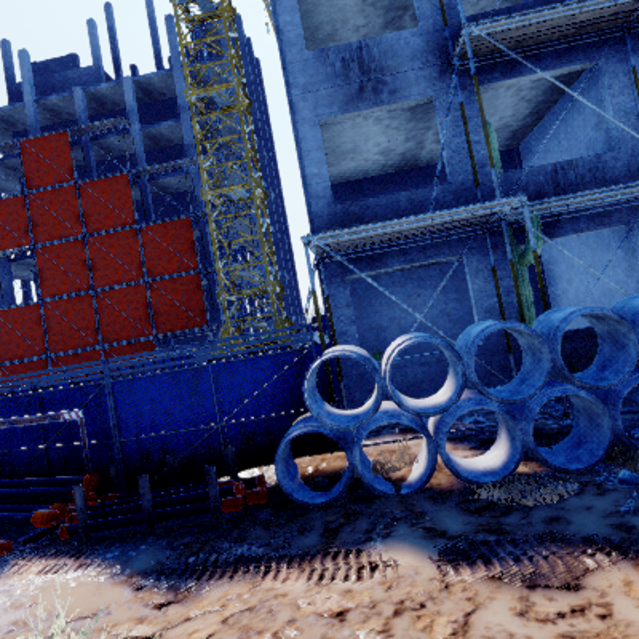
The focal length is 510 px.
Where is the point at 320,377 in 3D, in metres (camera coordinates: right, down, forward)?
(0.01, 1.03, 9.33)

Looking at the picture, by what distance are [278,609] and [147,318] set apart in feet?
108

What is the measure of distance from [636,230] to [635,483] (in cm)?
767

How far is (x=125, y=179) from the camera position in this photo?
3600cm

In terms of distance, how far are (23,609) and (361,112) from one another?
11.7 meters

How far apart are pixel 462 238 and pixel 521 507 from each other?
715 centimetres

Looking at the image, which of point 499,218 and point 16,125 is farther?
point 16,125

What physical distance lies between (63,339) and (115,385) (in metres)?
30.4

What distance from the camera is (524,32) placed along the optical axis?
441 inches

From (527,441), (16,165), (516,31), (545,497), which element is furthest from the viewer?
(16,165)

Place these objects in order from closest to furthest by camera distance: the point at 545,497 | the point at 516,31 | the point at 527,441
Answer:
the point at 545,497
the point at 527,441
the point at 516,31

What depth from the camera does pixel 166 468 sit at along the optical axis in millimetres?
9608

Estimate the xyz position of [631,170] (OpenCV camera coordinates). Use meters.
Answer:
(7.36, -3.55, 11.91)

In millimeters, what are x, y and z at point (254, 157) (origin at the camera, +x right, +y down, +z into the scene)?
(-3398, -8546, 26324)

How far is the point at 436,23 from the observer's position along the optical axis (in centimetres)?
1230

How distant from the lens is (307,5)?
1496 cm

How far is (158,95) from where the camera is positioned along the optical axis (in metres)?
41.1

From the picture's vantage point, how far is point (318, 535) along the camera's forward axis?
7.12 m

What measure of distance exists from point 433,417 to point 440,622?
3.90 m

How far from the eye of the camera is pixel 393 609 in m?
5.01

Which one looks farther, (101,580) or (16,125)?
(16,125)

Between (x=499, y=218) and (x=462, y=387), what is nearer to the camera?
(x=462, y=387)

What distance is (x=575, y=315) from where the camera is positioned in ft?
24.8
